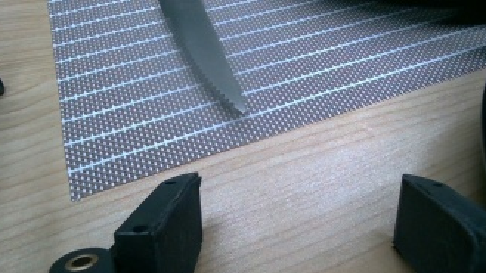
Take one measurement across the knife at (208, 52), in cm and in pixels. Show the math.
Physical size ≈ 1.5 cm
Endpoints: (192, 60), (222, 47)
Size in pixels = √((222 − 192)² + (60 − 47)²) = 33 px
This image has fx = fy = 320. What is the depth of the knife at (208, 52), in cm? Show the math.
Depth = focal length × physical size ÷ size in pixels = 320 × 1.5 ÷ 33 = 14.5 cm
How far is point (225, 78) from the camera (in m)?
0.133
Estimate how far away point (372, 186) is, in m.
0.115
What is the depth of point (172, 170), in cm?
11.7
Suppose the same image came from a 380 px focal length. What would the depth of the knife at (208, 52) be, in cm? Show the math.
Depth = focal length × physical size ÷ size in pixels = 380 × 1.5 ÷ 33 = 17.3 cm
